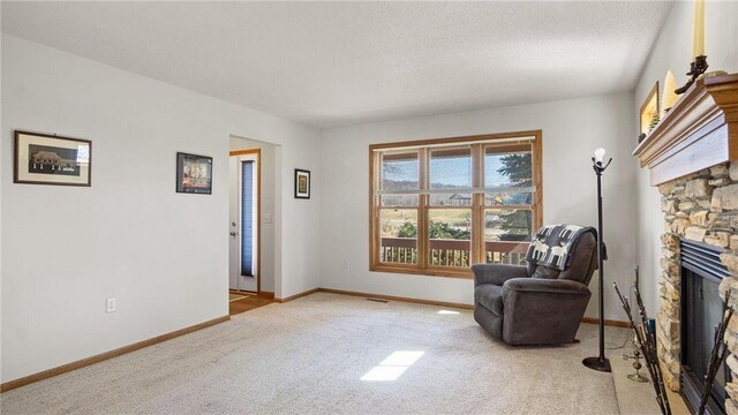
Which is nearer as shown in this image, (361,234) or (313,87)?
(313,87)

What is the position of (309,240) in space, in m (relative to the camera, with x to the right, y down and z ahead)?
(-0.82, 0.45, 5.65)

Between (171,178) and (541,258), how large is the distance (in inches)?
136

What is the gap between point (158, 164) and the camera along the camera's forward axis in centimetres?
363

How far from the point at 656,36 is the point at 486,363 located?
255 cm

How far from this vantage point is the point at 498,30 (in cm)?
265

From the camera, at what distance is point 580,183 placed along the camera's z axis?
14.0 ft

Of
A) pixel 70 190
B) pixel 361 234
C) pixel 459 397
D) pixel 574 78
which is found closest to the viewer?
pixel 459 397

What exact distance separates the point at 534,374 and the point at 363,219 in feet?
10.1

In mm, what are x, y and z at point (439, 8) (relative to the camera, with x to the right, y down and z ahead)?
(407, -1142, 2361)

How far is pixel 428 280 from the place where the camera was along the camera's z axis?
5055mm

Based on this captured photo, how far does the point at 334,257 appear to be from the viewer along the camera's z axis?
225 inches

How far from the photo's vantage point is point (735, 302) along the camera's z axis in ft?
4.43

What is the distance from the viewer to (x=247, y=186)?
19.1 feet

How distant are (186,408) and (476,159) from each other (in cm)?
381

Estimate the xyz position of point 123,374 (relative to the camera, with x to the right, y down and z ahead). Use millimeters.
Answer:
(-1729, 1176, 2902)

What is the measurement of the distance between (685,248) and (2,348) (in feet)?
13.3

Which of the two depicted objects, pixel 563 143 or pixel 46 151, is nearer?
pixel 46 151

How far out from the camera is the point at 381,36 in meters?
2.72

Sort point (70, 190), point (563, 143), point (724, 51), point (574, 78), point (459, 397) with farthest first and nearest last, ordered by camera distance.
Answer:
1. point (563, 143)
2. point (574, 78)
3. point (70, 190)
4. point (459, 397)
5. point (724, 51)

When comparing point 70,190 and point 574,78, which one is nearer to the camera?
point 70,190

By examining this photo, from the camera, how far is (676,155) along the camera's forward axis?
1.83 metres

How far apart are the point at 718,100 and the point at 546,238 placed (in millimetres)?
2826
